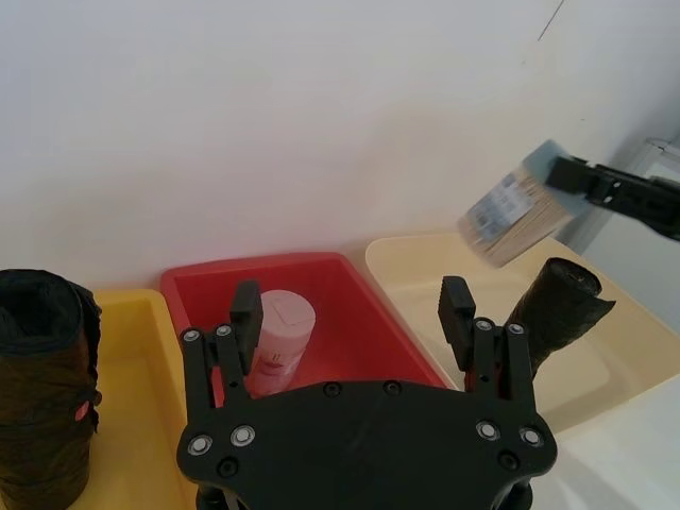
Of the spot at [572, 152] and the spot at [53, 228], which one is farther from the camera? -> spot at [572, 152]
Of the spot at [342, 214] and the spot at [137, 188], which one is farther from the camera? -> spot at [342, 214]
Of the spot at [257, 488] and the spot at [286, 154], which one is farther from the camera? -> spot at [286, 154]
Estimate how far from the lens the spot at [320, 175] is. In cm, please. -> 37.6
